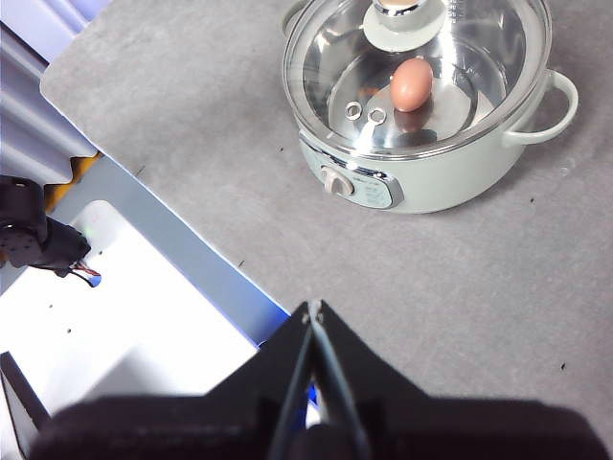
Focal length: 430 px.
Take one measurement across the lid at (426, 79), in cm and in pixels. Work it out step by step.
Real size ≈ 22.8 cm
Edge pixels: (283, 79), (537, 79)
Size in pixels = 537 - 283 = 254 px
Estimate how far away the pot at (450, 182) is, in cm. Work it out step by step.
Real size ≈ 24.5 cm
Edge pixels: (291, 106), (578, 106)
Size in pixels = 578 - 291 = 287 px
Distance = focal length * real size / size in pixels = 430 * 24.5 / 287 = 36.7 cm
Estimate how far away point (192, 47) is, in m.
0.677
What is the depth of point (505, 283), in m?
0.431
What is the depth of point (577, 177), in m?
0.449
